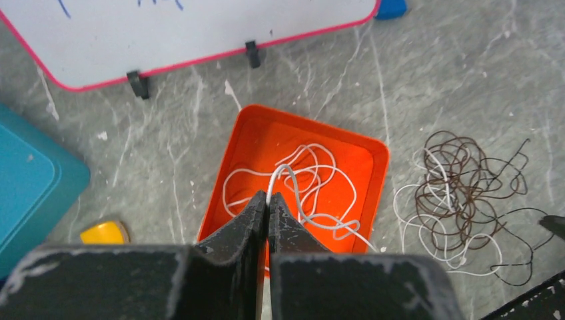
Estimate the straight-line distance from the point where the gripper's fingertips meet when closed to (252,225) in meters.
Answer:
0.055

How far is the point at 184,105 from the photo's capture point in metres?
0.389

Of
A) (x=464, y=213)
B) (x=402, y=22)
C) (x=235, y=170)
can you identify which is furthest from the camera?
(x=402, y=22)

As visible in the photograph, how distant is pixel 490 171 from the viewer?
1.281 ft

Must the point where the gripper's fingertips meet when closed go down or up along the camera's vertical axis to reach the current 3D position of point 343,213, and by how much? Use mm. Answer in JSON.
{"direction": "down", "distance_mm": 50}

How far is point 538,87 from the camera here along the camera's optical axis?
411 millimetres

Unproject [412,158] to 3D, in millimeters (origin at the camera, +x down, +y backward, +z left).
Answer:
(-5, -390, -177)

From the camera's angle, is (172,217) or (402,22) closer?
(172,217)

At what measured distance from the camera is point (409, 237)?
0.376 meters

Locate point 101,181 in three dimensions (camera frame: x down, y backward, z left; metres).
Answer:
(0.026, -0.372, 0.235)

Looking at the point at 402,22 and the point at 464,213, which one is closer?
the point at 464,213

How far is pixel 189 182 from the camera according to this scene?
0.376 metres

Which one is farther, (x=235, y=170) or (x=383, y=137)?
(x=383, y=137)

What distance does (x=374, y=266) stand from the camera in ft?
0.108

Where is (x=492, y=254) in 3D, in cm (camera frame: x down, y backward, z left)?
(12.3, -37.7, -28.0)

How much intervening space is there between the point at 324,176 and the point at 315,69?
15.1 centimetres

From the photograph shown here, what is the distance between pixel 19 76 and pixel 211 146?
10.99 inches

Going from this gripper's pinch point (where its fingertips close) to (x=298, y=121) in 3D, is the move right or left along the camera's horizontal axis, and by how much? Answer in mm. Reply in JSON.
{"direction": "right", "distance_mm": 26}

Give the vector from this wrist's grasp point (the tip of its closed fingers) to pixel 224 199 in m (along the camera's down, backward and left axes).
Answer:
(0.028, -0.200, 0.064)

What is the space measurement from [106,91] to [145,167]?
12.0 cm

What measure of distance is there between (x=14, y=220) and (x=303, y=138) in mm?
382

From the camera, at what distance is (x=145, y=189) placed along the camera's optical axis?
37.2cm

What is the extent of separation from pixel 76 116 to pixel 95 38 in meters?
0.116

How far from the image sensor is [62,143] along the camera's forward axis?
37.6 cm

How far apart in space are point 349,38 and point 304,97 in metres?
0.111

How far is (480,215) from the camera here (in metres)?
0.383

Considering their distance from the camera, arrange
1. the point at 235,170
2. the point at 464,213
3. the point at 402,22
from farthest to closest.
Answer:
the point at 402,22
the point at 464,213
the point at 235,170
